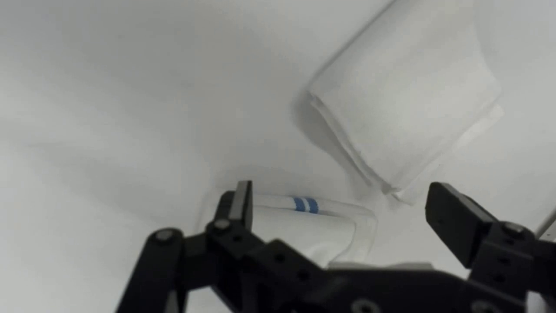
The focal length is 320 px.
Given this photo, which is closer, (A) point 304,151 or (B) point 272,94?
(B) point 272,94

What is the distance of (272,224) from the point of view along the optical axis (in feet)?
0.999

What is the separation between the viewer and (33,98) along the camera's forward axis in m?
0.221

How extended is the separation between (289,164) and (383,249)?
171mm

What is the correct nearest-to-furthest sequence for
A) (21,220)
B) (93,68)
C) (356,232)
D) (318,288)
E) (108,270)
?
(318,288)
(93,68)
(21,220)
(108,270)
(356,232)

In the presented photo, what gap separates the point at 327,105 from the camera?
27.5cm

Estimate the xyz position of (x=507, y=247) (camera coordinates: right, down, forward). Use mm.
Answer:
(72, 28, 100)

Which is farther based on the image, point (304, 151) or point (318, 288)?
point (304, 151)

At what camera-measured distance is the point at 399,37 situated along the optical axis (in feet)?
0.882

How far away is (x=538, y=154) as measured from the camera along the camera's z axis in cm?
39.4

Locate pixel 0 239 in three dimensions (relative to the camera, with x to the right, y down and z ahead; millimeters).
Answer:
(-218, 63, 249)

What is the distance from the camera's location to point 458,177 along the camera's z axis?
0.367 m

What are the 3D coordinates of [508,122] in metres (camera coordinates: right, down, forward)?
(0.259, -0.040, 0.360)

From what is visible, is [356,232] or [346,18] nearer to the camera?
[346,18]

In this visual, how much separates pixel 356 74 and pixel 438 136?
0.362 feet

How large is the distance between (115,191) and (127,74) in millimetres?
96

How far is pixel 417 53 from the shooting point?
0.919ft

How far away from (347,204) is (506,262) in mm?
241

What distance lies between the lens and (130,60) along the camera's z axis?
0.756 feet

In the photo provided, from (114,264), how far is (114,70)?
0.170m

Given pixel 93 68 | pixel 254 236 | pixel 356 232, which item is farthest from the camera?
pixel 356 232

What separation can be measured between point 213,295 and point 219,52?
0.236 meters

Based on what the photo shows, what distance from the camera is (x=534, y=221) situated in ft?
1.447
